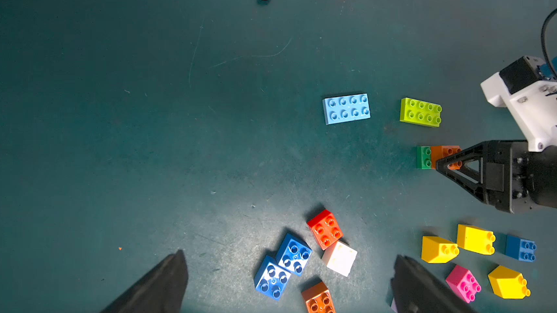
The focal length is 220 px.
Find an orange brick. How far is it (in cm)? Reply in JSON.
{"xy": [318, 301], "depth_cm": 26.3}
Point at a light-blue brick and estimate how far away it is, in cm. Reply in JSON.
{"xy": [344, 108], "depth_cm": 28.7}
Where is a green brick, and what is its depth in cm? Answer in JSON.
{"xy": [418, 113], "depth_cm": 31.1}
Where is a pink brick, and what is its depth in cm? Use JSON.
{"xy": [461, 282], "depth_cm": 31.4}
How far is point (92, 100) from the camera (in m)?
0.23
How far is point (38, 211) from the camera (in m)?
0.21
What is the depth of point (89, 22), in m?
0.23
